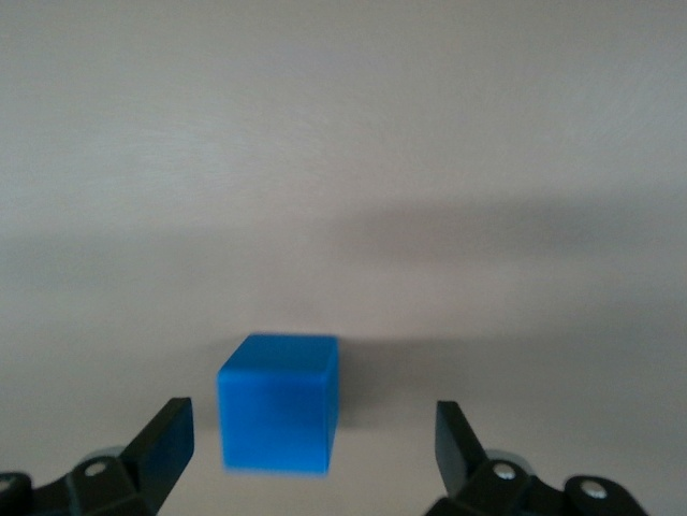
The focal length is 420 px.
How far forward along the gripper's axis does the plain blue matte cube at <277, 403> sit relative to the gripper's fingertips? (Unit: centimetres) 1.5 cm
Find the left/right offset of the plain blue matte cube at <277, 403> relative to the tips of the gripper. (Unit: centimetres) Left by 1.9 cm
